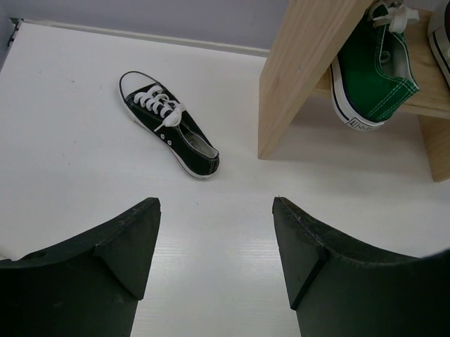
Q: To nudge the black shoe at (155,109) with the gripper, which way should the gripper head, left or right, from the camera's view?
A: left
Q: A horizontal scan of the image sees the black shoe at (155,109) before the green shoe at (373,81). At which edge, left or right, does the scan finish?
A: right
Q: Which of the green shoe at (373,81) or the black shoe at (155,109) would a ball rolled straight from the camera at constant speed take longer to hit, if aimed at each in turn?
A: the black shoe
Q: With equal real widths, which would appear wider in the image: the green shoe at (373,81) or the black shoe at (155,109)?
A: the green shoe
Q: Is the part of the shelf board at (432,101) lost if only the right half of the frame is kept?
A: no
